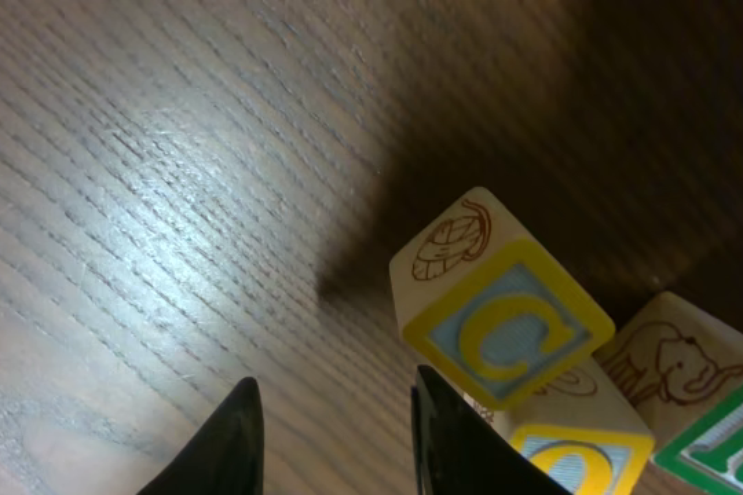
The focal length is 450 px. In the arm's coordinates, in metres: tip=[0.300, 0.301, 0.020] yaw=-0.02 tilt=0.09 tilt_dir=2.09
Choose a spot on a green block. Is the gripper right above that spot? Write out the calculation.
Green block: at (728, 437)
Going straight down, the gripper lands at: (329, 337)
Gap right in the image ≈ 0.082 m
Gap up in the image ≈ -0.001 m
Image right, in the arm's axes = (cos(yaw), sin(yaw)) = (cos(-0.02), sin(-0.02)) = (1.000, -0.020)
Image up, in the arm's axes = (-sin(yaw), cos(yaw)) = (0.020, 1.000)
Move = gap right * image right + gap up * image up = 0.082 * (1.000, -0.020) + (-0.001) * (0.020, 1.000) = (0.082, -0.003) m
Target = tip + move = (0.300, 0.301) + (0.082, -0.003) = (0.382, 0.298) m
Length of the move = sqrt(0.082^2 + (-0.003)^2) = 0.082 m
Lined up (within 0.02 m)? 0.082 >= 0.02, so no
